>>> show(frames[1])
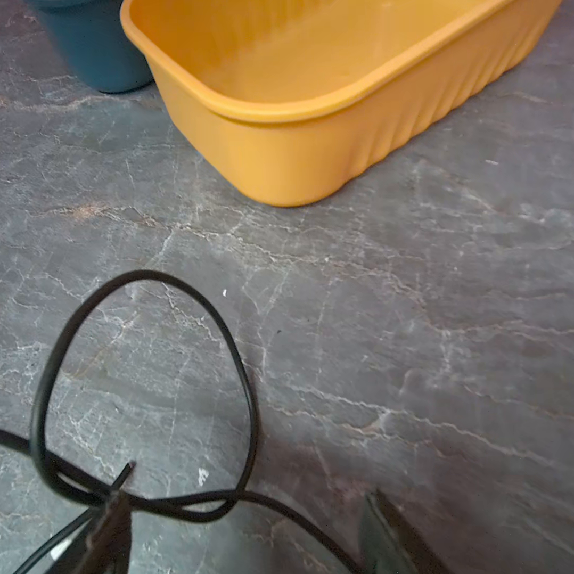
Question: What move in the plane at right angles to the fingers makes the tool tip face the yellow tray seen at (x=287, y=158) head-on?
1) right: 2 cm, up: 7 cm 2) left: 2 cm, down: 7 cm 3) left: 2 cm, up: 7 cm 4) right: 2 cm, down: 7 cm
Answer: 1)

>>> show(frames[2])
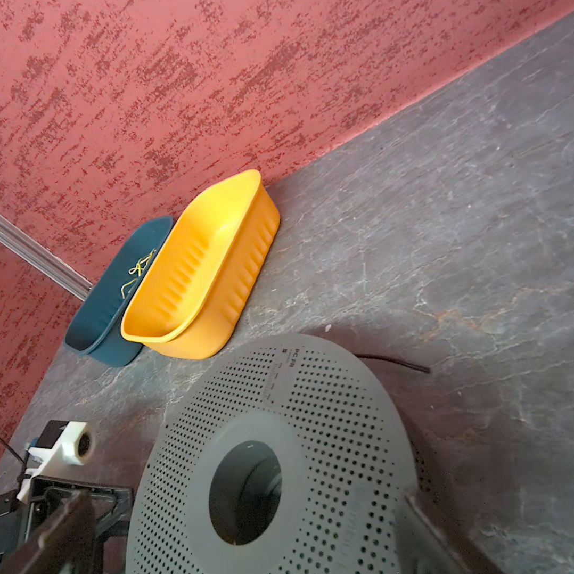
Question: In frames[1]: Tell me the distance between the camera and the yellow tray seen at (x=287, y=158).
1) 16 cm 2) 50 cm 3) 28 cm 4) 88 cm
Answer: 1)

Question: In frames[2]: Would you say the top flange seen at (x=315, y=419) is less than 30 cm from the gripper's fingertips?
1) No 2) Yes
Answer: 2)

